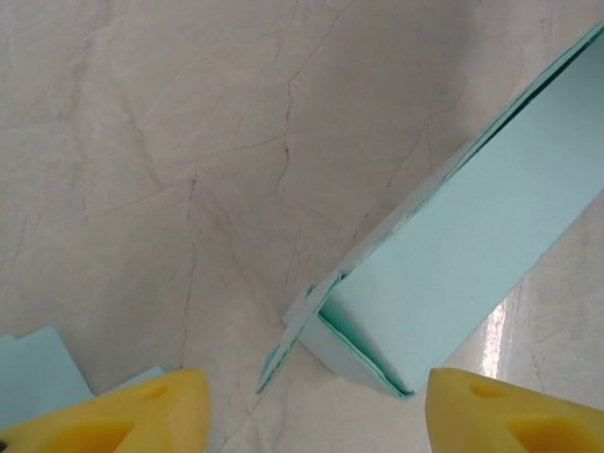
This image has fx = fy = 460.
Of the two, the spot at <361, 343> and the spot at <362, 100>, which one is farther back?
A) the spot at <362, 100>
B) the spot at <361, 343>
Answer: A)
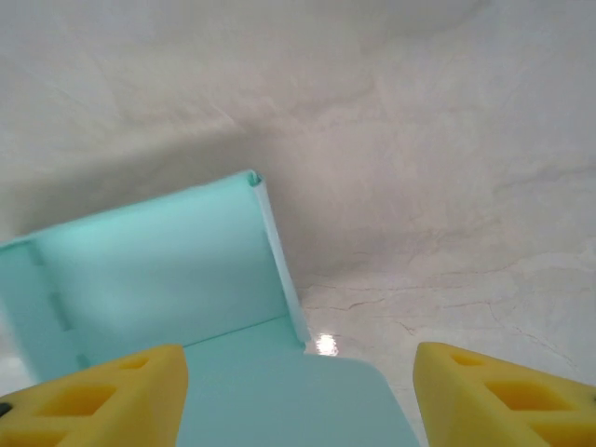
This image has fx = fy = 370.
Of the two, the spot at <581, 179> and the spot at <101, 283>, which one is farther back?
A) the spot at <581, 179>
B) the spot at <101, 283>
Answer: A)
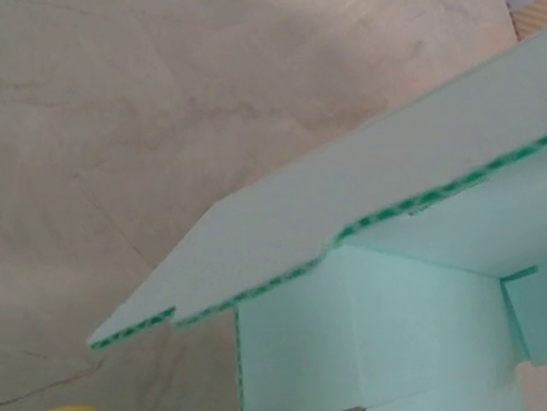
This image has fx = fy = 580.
Of the two, the spot at <505, 395> and the spot at <304, 153>, which one is farther back?
A) the spot at <304, 153>
B) the spot at <505, 395>
Answer: A)
